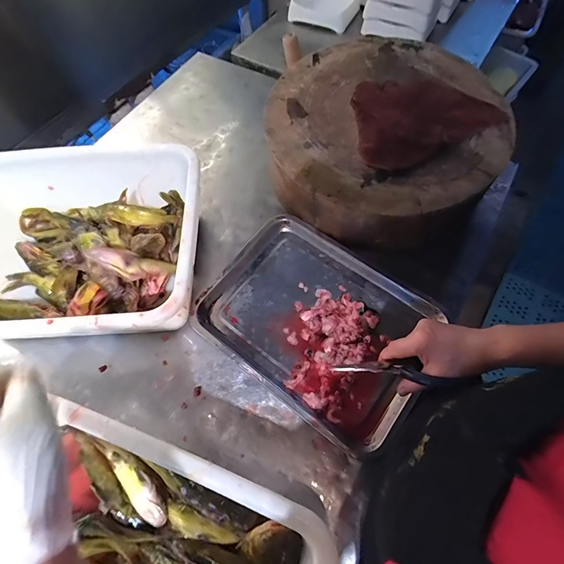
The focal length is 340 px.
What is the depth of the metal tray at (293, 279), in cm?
52.3
